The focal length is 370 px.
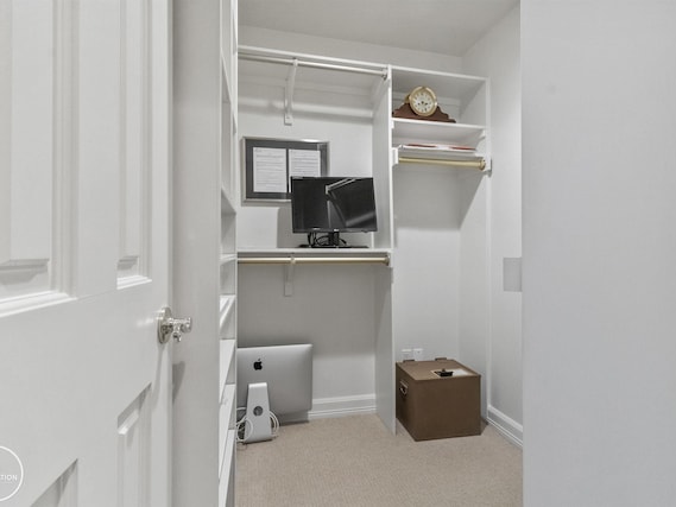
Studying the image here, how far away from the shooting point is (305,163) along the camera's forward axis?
254 cm

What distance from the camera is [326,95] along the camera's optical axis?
8.52 ft

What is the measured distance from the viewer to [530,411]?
901 mm

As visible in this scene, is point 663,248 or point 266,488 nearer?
point 663,248

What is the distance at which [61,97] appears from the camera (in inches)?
14.8

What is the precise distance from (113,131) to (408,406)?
2283 millimetres

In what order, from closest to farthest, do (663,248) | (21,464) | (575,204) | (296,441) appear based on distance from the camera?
(21,464) < (663,248) < (575,204) < (296,441)

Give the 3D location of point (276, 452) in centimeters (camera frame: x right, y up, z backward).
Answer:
(-35, -112, -211)

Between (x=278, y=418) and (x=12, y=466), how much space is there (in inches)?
92.1

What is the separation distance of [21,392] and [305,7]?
8.30 ft

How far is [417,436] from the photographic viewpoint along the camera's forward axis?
2.23 m

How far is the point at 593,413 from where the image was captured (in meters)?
0.73

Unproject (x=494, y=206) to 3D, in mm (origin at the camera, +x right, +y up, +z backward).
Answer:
(1045, 317, -2474)

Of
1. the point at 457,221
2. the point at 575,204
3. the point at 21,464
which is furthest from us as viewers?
the point at 457,221

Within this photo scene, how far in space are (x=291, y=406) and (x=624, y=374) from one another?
6.80 ft

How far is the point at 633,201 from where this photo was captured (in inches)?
25.7

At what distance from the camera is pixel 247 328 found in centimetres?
248

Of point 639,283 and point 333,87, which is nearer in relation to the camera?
point 639,283

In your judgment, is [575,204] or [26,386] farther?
[575,204]

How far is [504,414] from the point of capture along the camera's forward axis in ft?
7.73

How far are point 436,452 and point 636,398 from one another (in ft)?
5.59

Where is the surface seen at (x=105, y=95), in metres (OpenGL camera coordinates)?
(-0.29, 0.20, -0.47)

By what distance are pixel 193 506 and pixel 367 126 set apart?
7.98ft
